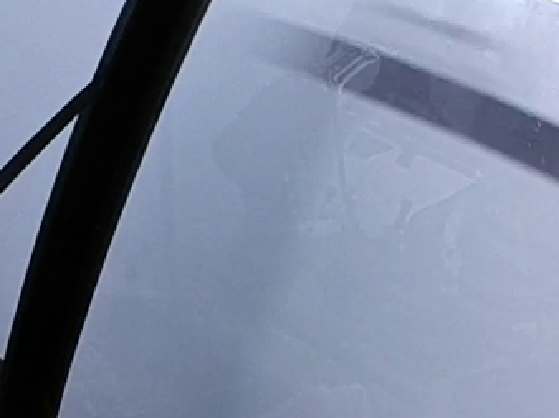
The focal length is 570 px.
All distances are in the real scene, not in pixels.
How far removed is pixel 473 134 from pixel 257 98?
0.340 ft

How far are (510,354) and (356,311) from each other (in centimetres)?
6.7

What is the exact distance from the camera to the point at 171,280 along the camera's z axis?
0.966 feet

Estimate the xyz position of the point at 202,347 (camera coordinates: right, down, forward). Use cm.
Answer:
(-4.0, 7.0, 28.2)

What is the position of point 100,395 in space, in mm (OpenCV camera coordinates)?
(-113, 114, 328)

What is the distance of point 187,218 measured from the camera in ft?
0.942

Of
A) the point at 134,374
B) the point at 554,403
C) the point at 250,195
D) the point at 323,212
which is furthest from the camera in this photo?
the point at 134,374

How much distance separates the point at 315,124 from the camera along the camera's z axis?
248 millimetres

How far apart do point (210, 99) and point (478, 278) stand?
6.09 inches

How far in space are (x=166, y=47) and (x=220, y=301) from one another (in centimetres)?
13.7

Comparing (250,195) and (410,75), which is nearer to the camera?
(410,75)

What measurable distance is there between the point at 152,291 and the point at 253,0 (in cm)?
16.1

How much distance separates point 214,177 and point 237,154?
18 mm

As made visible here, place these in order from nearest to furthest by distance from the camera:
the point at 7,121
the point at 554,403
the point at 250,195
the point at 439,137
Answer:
1. the point at 554,403
2. the point at 439,137
3. the point at 250,195
4. the point at 7,121

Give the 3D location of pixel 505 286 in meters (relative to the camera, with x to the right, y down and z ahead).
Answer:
(0.086, 0.029, 0.202)

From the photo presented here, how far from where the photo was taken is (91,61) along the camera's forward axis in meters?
0.332

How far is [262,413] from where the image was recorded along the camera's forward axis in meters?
0.261

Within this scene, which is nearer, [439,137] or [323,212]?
[439,137]

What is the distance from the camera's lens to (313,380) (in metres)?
0.246

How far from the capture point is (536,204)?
196mm

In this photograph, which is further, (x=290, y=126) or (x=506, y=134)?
(x=290, y=126)

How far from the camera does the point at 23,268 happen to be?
1.214ft

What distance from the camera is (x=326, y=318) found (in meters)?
0.243
